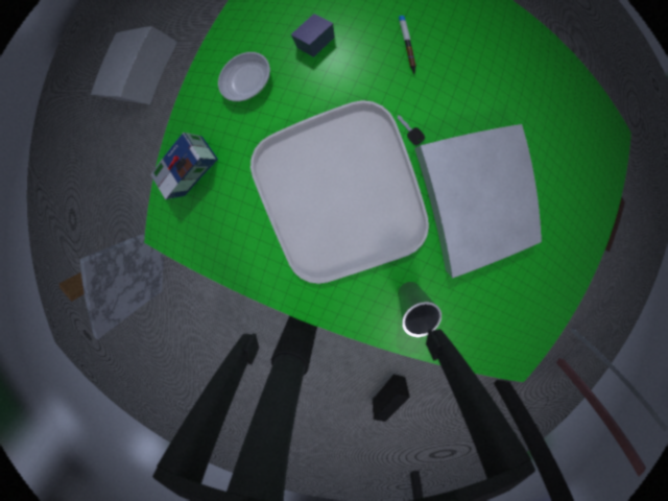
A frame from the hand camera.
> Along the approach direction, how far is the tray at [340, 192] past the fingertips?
Still 29.6 cm.
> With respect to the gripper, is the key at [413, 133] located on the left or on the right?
I'm going with right.
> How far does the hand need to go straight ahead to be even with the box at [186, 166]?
24.7 cm more.
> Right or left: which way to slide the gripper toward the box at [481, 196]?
From what I can see, right.
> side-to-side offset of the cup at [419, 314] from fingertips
Looks like 14.6 cm to the right.
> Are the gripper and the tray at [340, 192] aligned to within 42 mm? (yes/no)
no
